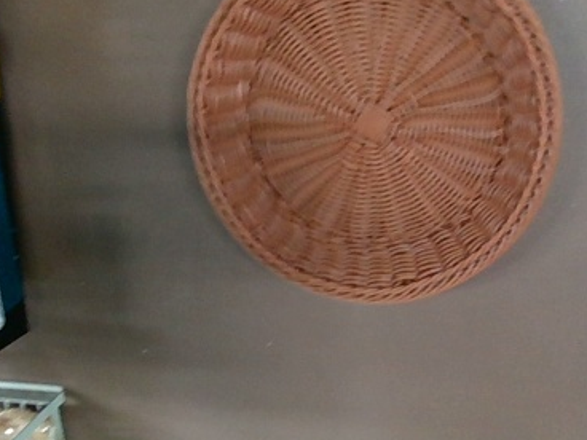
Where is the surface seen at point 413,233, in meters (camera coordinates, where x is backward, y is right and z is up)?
(-0.543, 0.108, -0.012)

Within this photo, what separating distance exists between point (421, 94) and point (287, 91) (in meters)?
0.11

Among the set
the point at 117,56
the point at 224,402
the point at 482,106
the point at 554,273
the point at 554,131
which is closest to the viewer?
the point at 554,131

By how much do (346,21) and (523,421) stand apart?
413 millimetres

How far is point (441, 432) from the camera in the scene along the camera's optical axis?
0.61 m

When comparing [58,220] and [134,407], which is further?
[134,407]

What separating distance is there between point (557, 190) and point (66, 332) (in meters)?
0.51

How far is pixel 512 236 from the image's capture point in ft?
1.55

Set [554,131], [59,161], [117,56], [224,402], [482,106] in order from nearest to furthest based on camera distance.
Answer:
1. [554,131]
2. [482,106]
3. [117,56]
4. [59,161]
5. [224,402]

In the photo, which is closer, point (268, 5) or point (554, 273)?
point (268, 5)

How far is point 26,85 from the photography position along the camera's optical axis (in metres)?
0.60

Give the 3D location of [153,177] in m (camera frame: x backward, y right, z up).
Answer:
(-0.597, -0.128, 0.038)

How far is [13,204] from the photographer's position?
0.64 meters

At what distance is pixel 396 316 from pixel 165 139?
10.61 inches

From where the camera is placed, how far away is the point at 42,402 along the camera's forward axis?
0.68 meters

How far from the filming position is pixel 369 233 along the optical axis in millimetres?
554

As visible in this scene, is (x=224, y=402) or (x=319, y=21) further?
(x=224, y=402)

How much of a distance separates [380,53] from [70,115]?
29.0 cm

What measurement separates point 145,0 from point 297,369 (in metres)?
0.37

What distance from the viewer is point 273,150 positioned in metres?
0.55

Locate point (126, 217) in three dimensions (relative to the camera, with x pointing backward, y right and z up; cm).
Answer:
(-61.6, -15.7, 0.1)

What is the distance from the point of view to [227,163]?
1.772 feet

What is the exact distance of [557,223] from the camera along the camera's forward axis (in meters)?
0.52
